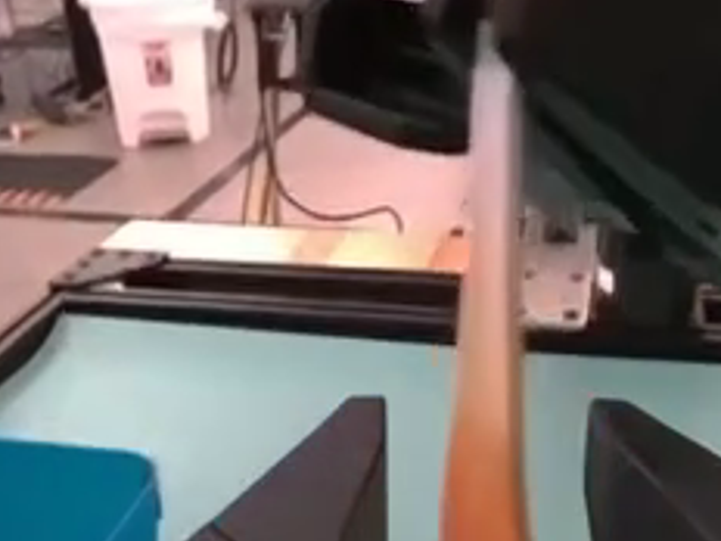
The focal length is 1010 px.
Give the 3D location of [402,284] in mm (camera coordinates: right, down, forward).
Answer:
(28, 9, 652)

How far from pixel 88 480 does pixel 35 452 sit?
0.03 m

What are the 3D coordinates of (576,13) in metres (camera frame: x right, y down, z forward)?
(0.022, -0.026, 0.103)

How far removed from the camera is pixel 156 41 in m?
3.70

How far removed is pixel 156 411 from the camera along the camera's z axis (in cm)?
54.7

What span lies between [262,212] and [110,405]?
23.61 inches

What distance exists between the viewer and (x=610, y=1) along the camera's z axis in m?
0.10

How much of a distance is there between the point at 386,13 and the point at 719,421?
371 millimetres

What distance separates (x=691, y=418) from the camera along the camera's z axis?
0.51 meters

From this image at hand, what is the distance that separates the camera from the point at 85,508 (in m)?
0.41

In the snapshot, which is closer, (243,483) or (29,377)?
(243,483)

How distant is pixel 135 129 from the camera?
12.647 feet

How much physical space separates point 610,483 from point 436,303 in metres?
0.54

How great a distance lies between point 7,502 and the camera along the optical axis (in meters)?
0.42

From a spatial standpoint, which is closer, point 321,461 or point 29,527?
point 321,461

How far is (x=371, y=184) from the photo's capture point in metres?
3.06

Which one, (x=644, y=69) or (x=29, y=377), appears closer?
(x=644, y=69)
